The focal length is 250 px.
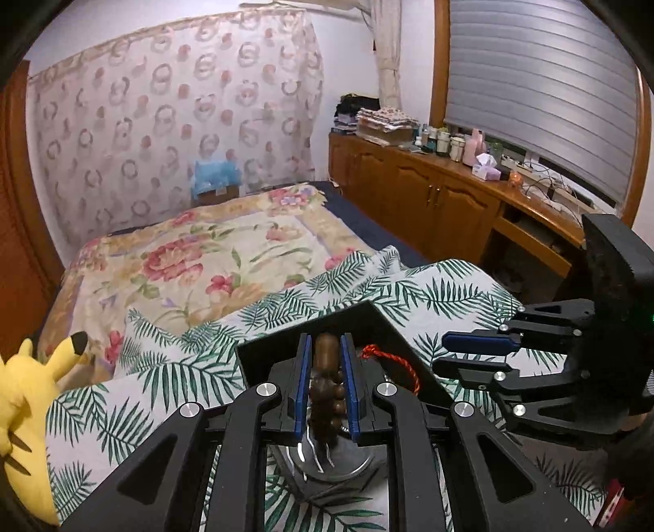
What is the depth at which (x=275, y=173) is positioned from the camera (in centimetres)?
185.9

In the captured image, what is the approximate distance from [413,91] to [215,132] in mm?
1523

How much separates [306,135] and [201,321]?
1.75 metres

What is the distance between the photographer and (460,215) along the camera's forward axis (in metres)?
1.15

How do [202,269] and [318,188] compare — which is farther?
[318,188]

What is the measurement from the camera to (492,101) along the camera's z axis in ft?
3.39

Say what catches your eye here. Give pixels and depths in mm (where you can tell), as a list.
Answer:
- yellow plush toy [25, 409]
- brown wooden bead bracelet [325, 385]
- wooden cabinet [450, 205]: 1188 mm
- black jewelry box [389, 330]: 209 mm

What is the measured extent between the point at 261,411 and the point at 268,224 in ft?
3.39

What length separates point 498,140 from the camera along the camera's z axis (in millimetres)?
1146

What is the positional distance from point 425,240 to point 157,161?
6.259ft

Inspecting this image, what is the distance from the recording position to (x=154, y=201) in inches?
59.01

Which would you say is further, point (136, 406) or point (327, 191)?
point (327, 191)

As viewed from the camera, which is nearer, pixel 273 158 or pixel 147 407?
pixel 147 407

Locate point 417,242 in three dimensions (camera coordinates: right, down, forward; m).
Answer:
(0.575, -0.227, 1.520)

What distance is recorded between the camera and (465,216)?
112.7 cm

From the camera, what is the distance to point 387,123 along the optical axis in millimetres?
1345

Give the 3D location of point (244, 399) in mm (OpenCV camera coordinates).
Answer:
(-27, 40, 73)

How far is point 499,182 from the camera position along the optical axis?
1042mm
